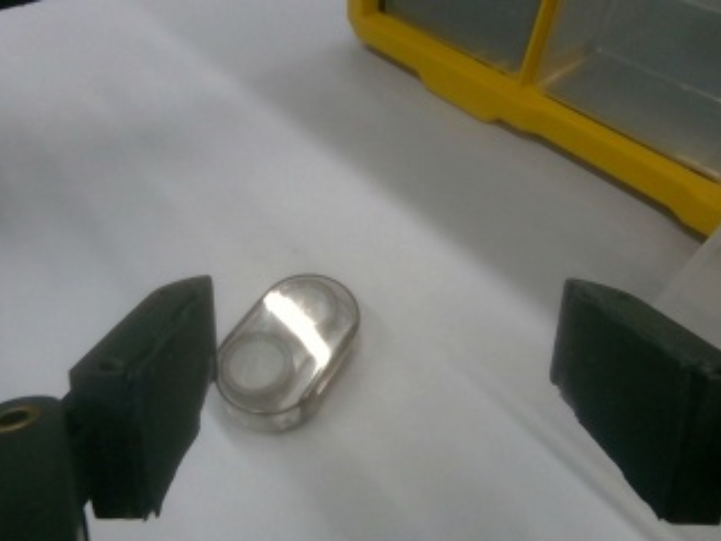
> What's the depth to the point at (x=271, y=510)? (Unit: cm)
approx. 16.0 cm
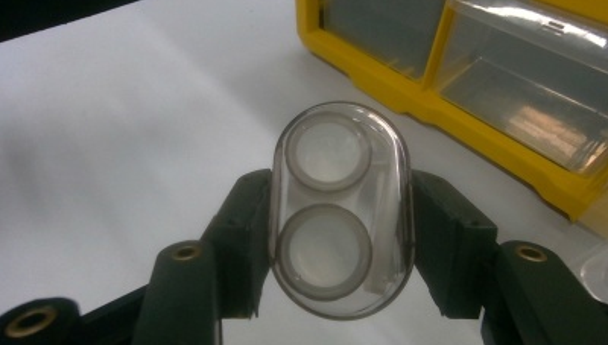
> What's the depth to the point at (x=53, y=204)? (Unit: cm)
approx. 22.4 cm
